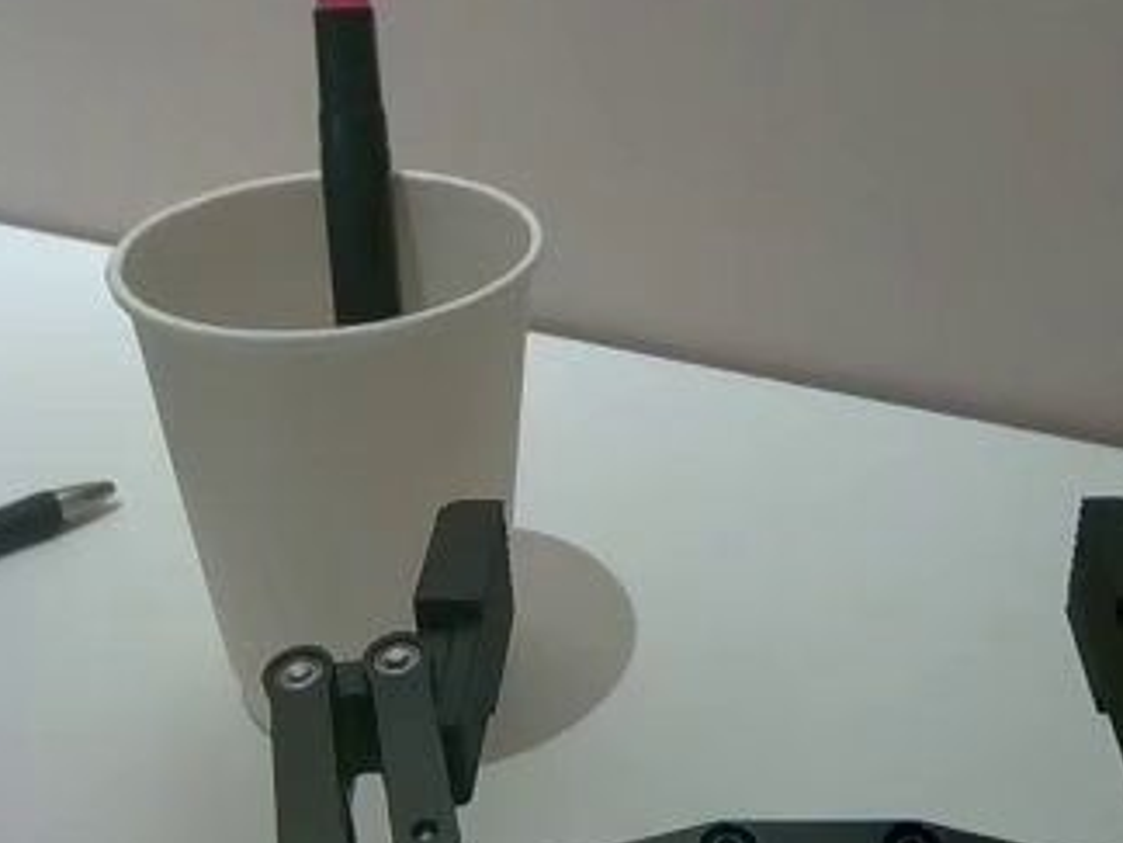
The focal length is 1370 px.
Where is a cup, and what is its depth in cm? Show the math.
Location: (320, 435)
Endpoints: (178, 478), (522, 369)
Apparent size = sqrt((522 - 178)^2 + (478 - 369)^2) = 361 px
True size ≈ 7.2 cm
Depth = focal length * true size / apparent size = 1370 * 7.2 / 361 = 27.3 cm
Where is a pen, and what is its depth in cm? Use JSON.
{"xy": [348, 95], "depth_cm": 31.1}
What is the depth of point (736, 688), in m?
0.328
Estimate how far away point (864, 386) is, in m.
0.467
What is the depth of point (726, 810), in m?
0.293
